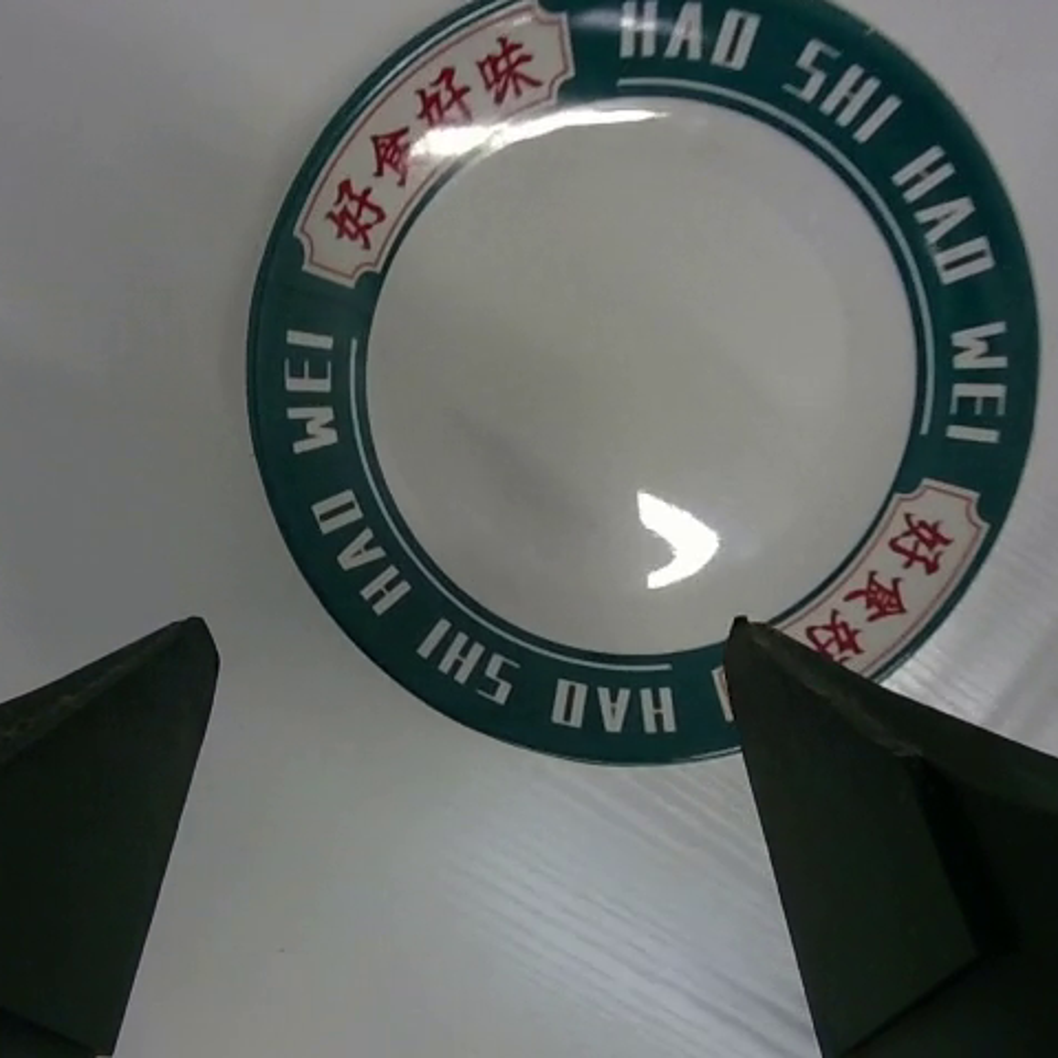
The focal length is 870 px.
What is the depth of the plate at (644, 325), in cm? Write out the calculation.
Actual size ≈ 17.9 cm
Edges: (250, 381), (1037, 381)
Apparent size = 1037 − 250 = 787 px
Distance = focal length × actual size / apparent size = 870 × 17.9 / 787 = 19.8 cm
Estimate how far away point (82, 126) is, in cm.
19.9
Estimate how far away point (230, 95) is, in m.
0.198
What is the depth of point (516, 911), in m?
0.226
